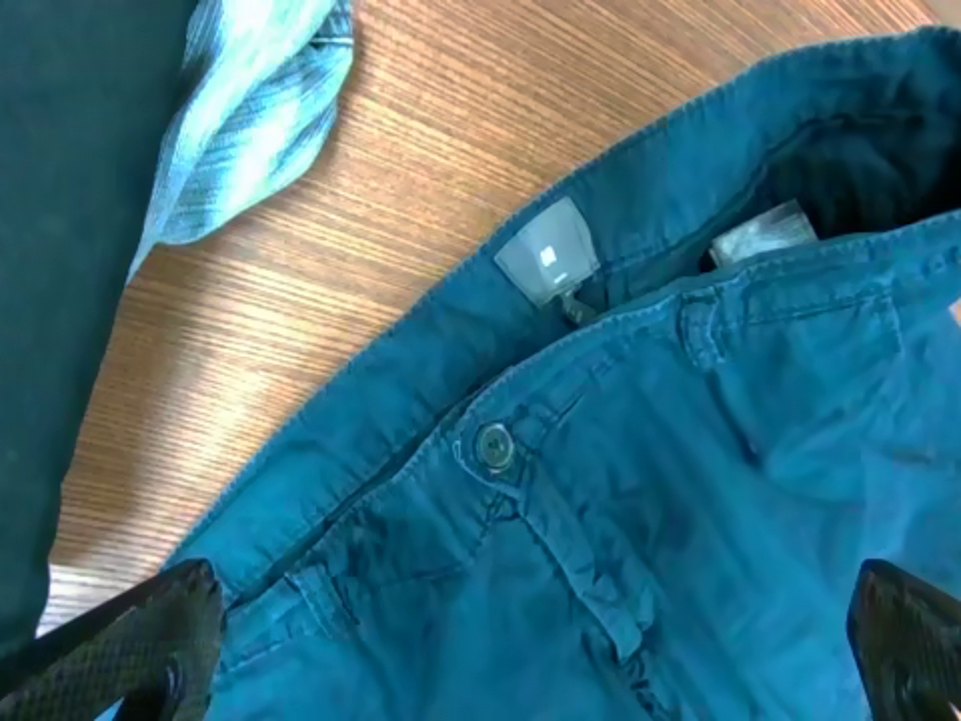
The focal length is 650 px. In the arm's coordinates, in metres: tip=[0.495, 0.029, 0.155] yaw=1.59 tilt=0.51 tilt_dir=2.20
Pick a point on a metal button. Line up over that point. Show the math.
Metal button: pixel (493, 437)
Going straight down, the gripper lands at: (356, 382)
Offset right in the image ≈ 0.052 m
Offset up in the image ≈ -0.025 m
Image right, in the arm's axes = (cos(yaw), sin(yaw)) = (cos(1.59), sin(1.59)) = (-0.019, 1.000)
Image up, in the arm's axes = (-sin(yaw), cos(yaw)) = (-1.000, -0.019)
Move = offset right × image right + offset up × image up = 0.052 × (-0.019, 1.000) + (-0.025) × (-1.000, -0.019) = (0.024, 0.052) m
Goal = tip + move = (0.495, 0.029) + (0.024, 0.052) = (0.519, 0.081) m
Length of the move = √(0.024² + 0.052²) = 0.057 m
Already lined up (within 0.02 m)? 0.057 ≥ 0.02, so no
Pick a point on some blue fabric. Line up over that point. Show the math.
Blue fabric: pixel (267, 47)
Going straight down, the gripper lands at: (356, 382)
Offset right in the image ≈ -0.027 m
Offset up in the image ≈ 0.103 m
Image right, in the arm's axes = (cos(yaw), sin(yaw)) = (cos(1.59), sin(1.59)) = (-0.019, 1.000)
Image up, in the arm's axes = (-sin(yaw), cos(yaw)) = (-1.000, -0.019)
Move = offset right × image right + offset up × image up = -0.027 × (-0.019, 1.000) + 0.103 × (-1.000, -0.019) = (-0.102, -0.029) m
Goal = tip + move = (0.495, 0.029) + (-0.102, -0.029) = (0.393, 0.000) m
Length of the move = √((-0.102)² + (-0.029)²) = 0.106 m
Already lined up (within 0.02 m)? 0.106 ≥ 0.02, so no
